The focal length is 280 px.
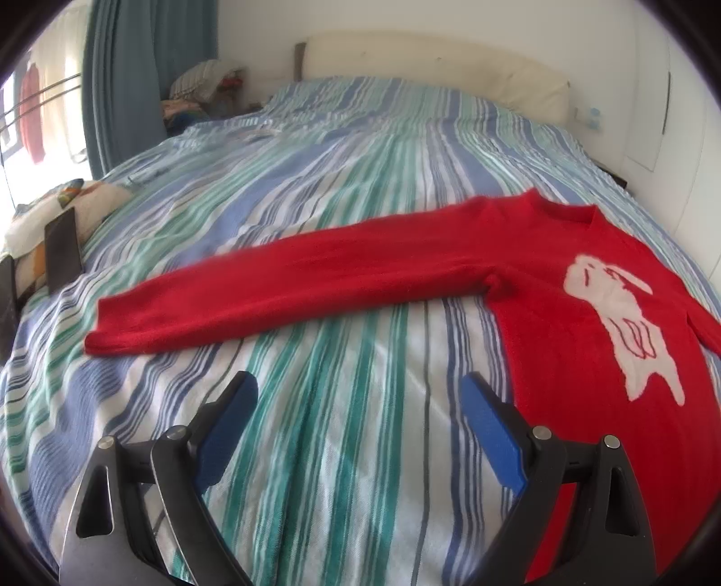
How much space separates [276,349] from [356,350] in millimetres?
49

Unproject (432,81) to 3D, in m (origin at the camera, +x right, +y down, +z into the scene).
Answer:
(0.415, -1.182, 1.135)

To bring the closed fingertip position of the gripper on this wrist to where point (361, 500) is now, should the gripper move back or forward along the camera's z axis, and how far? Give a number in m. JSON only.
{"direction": "back", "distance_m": 0.027}

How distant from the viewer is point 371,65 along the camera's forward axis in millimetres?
1158

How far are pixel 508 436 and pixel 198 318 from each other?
0.189 m

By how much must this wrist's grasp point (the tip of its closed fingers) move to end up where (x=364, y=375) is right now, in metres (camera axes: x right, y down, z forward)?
(0.005, 0.009, 0.023)

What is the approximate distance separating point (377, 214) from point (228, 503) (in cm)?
28.0

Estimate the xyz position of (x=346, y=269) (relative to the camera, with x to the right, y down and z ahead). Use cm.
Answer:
(-0.7, -2.2, 21.0)

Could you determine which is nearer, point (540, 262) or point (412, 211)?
point (540, 262)

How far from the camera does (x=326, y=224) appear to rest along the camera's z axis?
26.8cm

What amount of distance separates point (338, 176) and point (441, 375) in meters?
0.308

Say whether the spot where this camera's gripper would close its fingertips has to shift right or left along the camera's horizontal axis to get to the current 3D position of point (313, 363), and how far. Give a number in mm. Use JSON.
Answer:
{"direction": "left", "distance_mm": 24}

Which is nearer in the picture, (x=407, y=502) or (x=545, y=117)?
(x=407, y=502)

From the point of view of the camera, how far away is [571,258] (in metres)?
0.243

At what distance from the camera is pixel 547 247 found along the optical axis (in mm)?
251

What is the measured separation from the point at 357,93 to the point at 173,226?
1.284m

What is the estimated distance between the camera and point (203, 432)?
2.65 inches

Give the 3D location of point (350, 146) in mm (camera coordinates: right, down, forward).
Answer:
(-12, -309, 507)

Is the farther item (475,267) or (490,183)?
(490,183)

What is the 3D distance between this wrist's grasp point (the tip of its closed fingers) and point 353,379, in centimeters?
2.3

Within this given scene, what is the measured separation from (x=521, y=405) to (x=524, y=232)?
213 millimetres

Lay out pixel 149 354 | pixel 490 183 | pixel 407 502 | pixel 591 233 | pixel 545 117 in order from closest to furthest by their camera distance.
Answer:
1. pixel 407 502
2. pixel 149 354
3. pixel 591 233
4. pixel 490 183
5. pixel 545 117

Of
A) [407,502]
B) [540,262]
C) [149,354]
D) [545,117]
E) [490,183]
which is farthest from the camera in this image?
[545,117]

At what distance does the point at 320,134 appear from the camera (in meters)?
0.607

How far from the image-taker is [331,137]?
572mm

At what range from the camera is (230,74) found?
129.5 centimetres

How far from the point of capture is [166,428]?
11.9 cm
